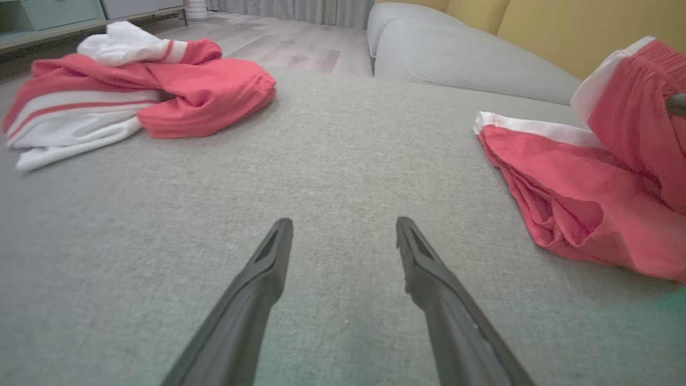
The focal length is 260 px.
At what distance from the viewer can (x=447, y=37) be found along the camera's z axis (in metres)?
0.841

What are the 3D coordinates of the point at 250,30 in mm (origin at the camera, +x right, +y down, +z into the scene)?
(-875, -1639, 2411)

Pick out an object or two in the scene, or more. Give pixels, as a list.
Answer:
- garment [589, 203]

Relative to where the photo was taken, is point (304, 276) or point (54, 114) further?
point (54, 114)

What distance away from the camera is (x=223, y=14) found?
303.4cm

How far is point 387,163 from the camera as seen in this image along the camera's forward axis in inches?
8.16

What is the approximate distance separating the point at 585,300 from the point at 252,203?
0.670 ft

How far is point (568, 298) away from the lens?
142 millimetres

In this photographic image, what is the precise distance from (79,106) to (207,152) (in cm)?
10.2

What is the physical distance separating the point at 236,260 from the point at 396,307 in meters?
0.089

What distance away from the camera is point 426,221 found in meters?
0.169

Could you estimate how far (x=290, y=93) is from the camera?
0.295m

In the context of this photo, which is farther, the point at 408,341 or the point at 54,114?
the point at 54,114

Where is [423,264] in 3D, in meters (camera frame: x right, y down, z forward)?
(0.024, 0.018, 0.079)

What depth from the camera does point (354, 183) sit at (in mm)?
188

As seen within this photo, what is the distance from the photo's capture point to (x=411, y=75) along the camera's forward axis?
0.604 metres

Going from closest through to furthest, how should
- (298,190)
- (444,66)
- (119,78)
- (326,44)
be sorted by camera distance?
1. (298,190)
2. (119,78)
3. (444,66)
4. (326,44)

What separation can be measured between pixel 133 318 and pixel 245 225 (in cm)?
6.9
